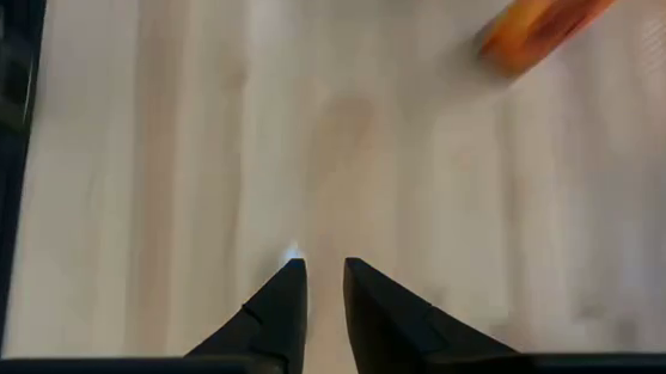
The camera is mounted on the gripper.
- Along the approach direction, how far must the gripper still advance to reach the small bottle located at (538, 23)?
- ~154 mm
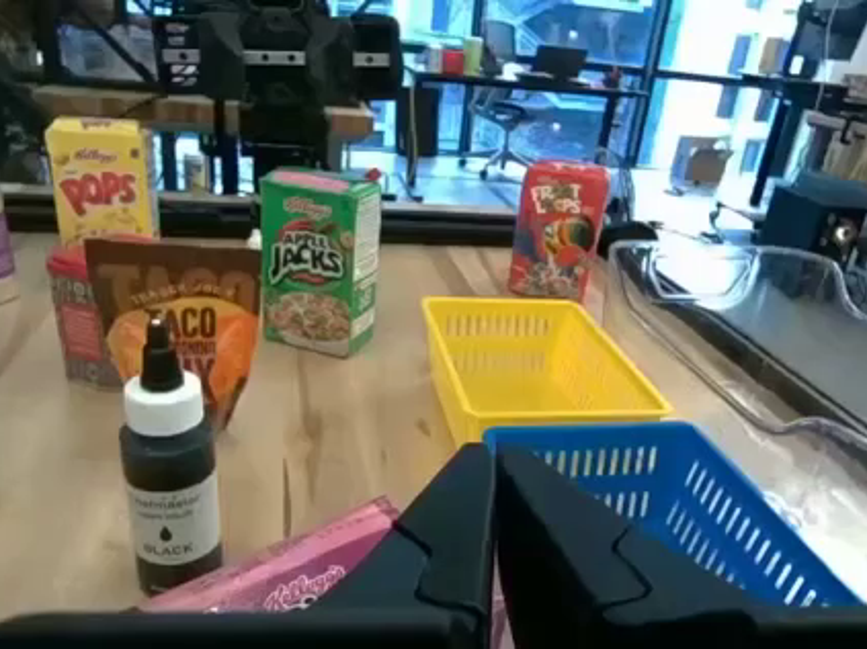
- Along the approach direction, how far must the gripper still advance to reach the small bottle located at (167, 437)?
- ~120 mm
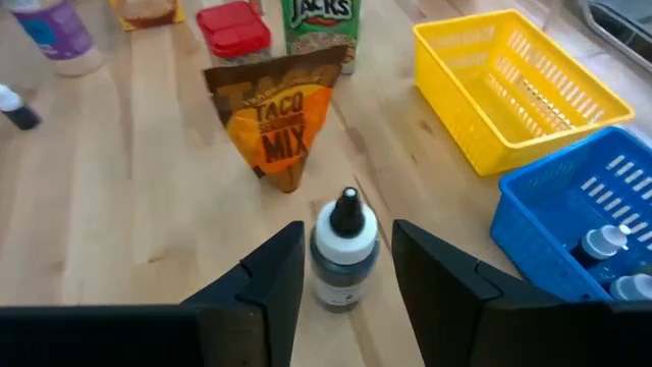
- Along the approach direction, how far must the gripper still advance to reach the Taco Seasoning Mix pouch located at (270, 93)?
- ~104 mm
